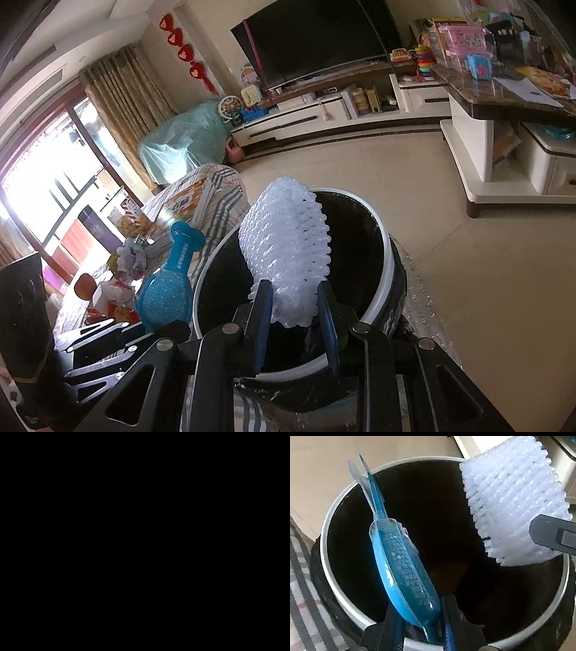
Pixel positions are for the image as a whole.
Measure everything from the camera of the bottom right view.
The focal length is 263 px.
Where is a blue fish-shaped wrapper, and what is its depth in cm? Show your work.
Location: (401, 568)
Edges: (375, 561), (413, 543)
Span in pixels = √((413 - 375)² + (561 - 543)²) = 42 px
True span ≈ 1.8 cm
Depth = focal length · true span / span in pixels = 263 · 1.8 / 42 = 11.3 cm
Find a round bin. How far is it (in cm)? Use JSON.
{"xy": [351, 610], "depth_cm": 15.1}
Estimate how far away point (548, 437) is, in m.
0.954
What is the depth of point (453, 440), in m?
1.394
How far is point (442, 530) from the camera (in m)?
0.305
